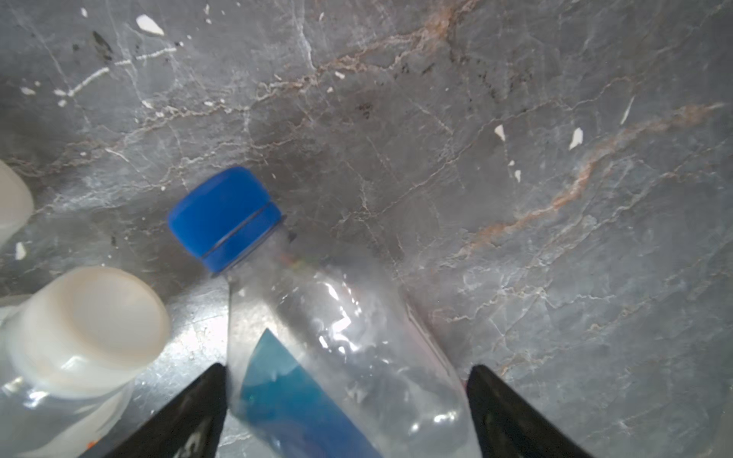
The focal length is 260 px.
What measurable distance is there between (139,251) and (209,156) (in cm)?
5.1

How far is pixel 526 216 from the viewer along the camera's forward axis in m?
0.146

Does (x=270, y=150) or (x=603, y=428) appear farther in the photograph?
(x=603, y=428)

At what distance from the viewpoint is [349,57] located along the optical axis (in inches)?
4.48

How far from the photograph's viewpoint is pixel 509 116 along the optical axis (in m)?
0.132

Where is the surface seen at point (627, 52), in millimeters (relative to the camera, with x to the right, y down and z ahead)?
(147, -87, 136)

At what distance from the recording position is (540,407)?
0.178 meters

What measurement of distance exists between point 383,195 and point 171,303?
0.113 meters

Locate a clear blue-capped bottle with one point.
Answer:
(337, 337)

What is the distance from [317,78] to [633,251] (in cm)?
21.6

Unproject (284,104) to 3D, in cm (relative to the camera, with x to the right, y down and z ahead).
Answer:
(-2.9, -5.1, 11.3)

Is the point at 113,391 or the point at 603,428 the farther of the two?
the point at 603,428

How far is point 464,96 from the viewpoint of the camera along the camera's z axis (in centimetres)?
12.6

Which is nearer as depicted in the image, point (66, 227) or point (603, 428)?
point (66, 227)

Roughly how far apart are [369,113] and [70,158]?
12.6 centimetres

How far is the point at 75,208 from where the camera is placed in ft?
0.353

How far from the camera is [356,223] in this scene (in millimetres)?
130

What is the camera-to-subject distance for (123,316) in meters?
0.090
